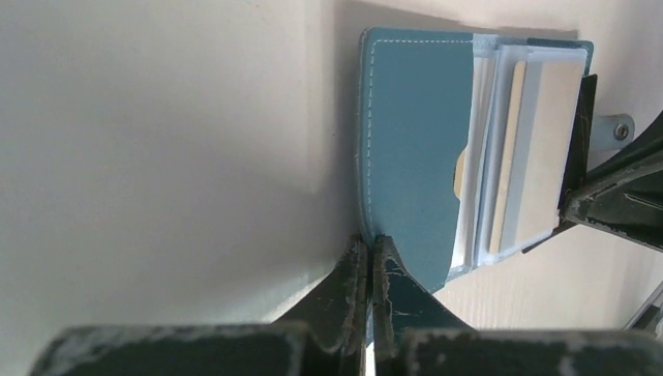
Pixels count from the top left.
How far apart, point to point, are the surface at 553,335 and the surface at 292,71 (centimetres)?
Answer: 10.1
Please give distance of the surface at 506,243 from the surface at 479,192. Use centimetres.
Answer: 3.9
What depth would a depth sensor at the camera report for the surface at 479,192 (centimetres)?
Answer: 17.9
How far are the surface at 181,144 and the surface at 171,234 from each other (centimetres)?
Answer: 2.2
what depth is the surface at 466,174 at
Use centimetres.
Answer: 16.9
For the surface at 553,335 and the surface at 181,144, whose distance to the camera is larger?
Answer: surface at 181,144
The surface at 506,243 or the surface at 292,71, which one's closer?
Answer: surface at 292,71
